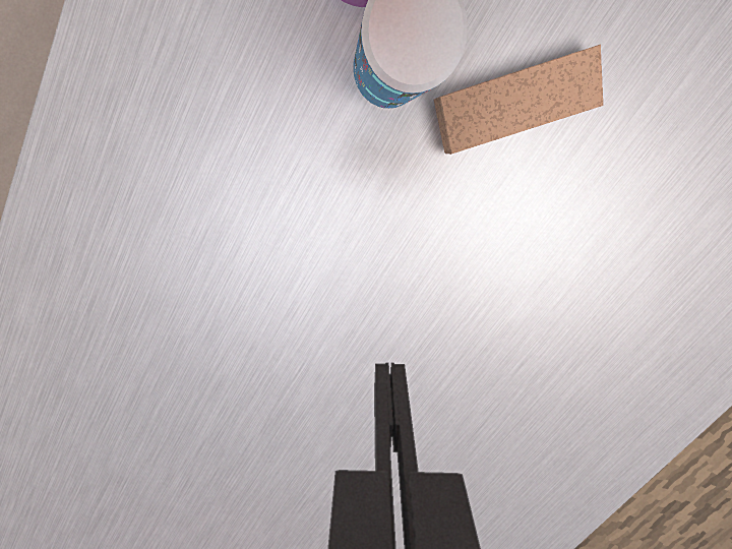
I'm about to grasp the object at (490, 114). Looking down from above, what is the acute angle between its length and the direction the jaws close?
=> 18 deg
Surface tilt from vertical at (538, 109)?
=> 90 deg
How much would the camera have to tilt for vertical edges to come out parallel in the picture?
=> 69 deg
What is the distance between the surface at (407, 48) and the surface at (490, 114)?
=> 14 cm
